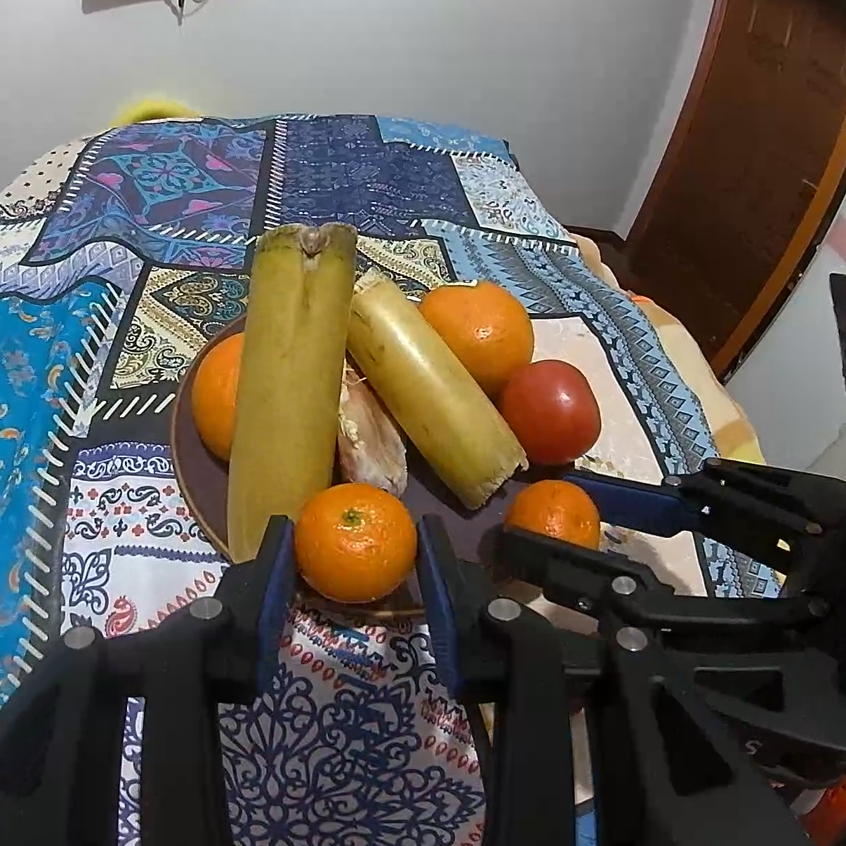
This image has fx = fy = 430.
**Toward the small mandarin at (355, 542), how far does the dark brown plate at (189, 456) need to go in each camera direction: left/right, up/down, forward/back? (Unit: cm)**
right by 7.0cm / down by 1.4cm / back by 6.8cm

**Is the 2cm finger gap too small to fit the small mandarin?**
yes

